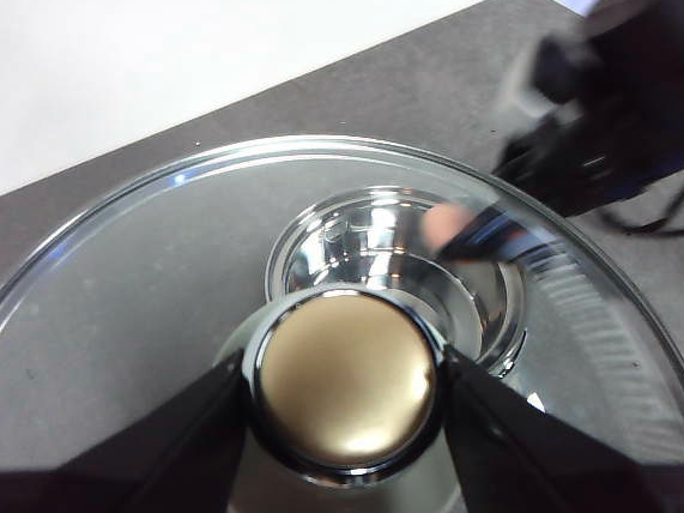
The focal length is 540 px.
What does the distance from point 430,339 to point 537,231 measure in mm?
126

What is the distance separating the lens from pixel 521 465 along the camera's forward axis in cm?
8.2

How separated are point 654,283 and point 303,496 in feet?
2.144

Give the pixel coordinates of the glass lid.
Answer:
(133,303)

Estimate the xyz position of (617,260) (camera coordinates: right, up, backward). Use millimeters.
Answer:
(339, -5, -672)

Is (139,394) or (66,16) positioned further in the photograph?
(66,16)

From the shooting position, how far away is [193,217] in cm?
64.7

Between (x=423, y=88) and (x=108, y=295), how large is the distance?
0.585 meters

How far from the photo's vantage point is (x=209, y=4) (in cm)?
73.1

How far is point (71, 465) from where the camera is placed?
0.078 metres

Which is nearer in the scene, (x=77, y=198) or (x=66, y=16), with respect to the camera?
(x=66, y=16)

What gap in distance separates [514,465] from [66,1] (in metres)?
0.712

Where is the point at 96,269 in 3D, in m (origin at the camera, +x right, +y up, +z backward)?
(-0.283, -0.014, -0.631)

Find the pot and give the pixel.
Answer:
[359,223]

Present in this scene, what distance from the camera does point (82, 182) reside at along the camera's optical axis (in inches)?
29.29

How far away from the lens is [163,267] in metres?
0.622

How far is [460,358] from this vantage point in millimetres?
121

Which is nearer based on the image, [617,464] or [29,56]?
[617,464]

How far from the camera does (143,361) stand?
568 mm
